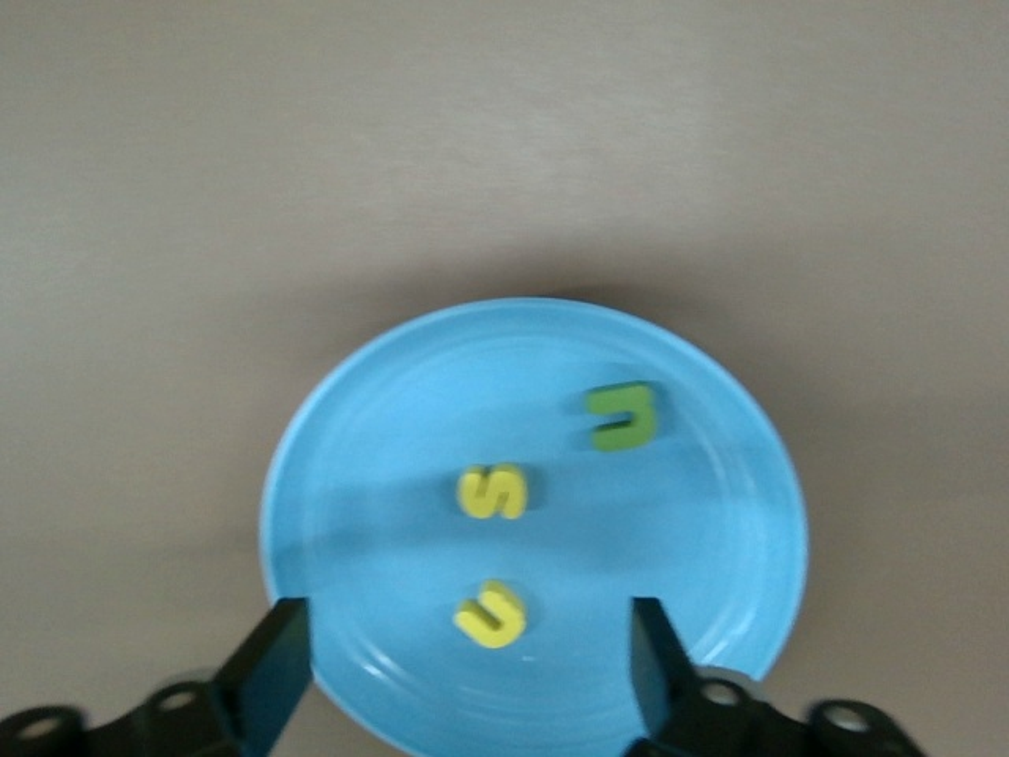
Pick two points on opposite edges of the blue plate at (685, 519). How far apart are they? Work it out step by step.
Actual size: about 19.4 cm
Edges: (262, 527), (804, 527)
Size in pixels = 804 - 262 = 542 px
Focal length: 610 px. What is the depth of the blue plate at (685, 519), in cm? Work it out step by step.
Depth = focal length * actual size / size in pixels = 610 * 19.4 / 542 = 21.8 cm
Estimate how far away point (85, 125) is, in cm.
21.4
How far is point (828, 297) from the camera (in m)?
0.22
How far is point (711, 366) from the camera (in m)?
0.20
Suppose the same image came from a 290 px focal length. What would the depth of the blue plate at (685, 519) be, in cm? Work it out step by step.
Depth = focal length * actual size / size in pixels = 290 * 19.4 / 542 = 10.4 cm
